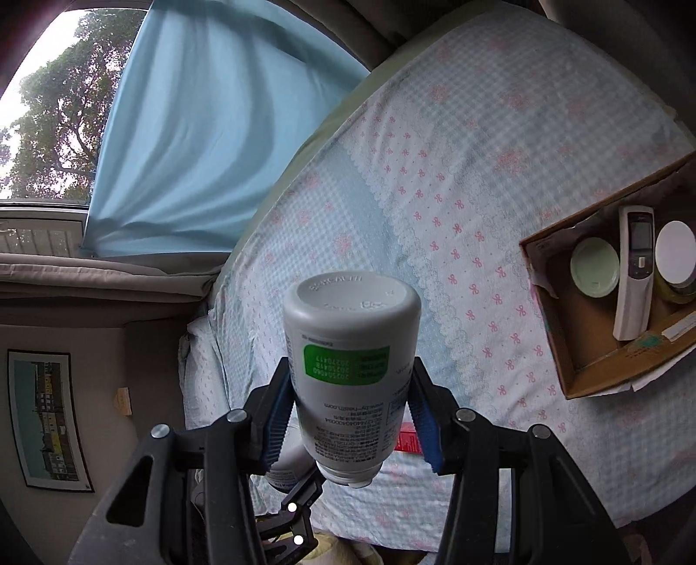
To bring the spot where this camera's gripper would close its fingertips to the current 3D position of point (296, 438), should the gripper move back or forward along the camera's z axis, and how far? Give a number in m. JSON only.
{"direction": "forward", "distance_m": 0.057}

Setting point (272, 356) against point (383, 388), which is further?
point (272, 356)

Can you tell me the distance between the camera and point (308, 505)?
15.1 cm

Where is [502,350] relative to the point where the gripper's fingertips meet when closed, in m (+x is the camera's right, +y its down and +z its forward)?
(0.217, 0.039, 0.201)

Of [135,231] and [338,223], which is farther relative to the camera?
[135,231]

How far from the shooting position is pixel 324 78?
25.63 inches

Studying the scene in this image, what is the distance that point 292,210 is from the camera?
0.67 m

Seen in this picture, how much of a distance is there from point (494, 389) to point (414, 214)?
308 millimetres

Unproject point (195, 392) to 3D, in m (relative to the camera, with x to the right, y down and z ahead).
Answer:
(-0.687, 0.425, 1.005)

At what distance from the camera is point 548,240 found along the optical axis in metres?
0.23

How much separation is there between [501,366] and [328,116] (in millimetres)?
696

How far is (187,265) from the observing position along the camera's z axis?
110.5 cm

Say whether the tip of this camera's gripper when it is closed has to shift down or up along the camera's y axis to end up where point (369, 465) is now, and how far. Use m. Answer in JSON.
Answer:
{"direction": "down", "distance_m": 0.037}

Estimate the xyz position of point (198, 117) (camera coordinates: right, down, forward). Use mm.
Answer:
(-481, -577, 610)

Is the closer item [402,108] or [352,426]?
[352,426]

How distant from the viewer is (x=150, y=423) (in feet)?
3.25

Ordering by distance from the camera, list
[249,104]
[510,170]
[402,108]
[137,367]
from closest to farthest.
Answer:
[510,170] < [402,108] < [249,104] < [137,367]

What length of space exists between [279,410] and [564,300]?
34.9 cm

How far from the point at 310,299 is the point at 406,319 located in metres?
0.03

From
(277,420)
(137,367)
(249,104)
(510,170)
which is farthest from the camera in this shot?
(137,367)

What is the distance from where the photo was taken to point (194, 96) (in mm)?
537

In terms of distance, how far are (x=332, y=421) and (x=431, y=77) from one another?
23.03 inches

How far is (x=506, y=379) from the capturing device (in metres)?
0.32

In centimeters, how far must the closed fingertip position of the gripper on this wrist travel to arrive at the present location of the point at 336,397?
4.7

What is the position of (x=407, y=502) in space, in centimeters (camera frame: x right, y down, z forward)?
(11.8, 40.6, 40.5)

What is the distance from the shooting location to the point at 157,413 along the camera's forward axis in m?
1.04

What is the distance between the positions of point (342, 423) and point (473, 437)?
45 millimetres
